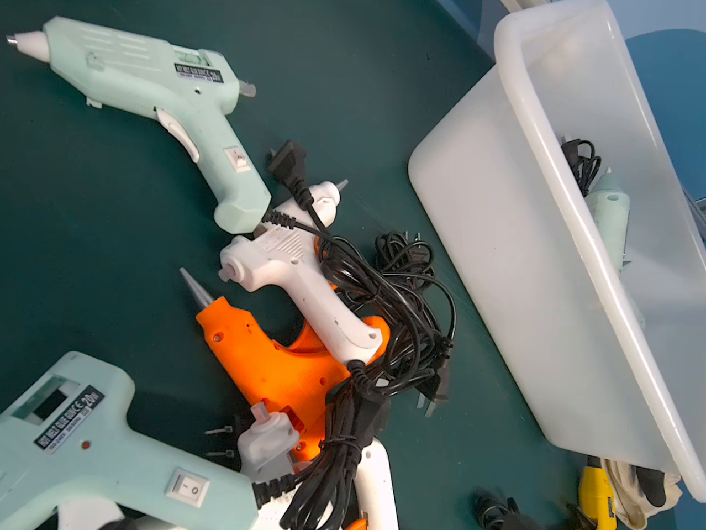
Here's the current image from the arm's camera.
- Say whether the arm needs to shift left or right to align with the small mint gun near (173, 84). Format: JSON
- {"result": "left"}
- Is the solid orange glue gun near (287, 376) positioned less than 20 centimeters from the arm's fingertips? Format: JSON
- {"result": true}
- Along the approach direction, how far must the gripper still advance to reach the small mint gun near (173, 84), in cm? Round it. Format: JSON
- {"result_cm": 17}
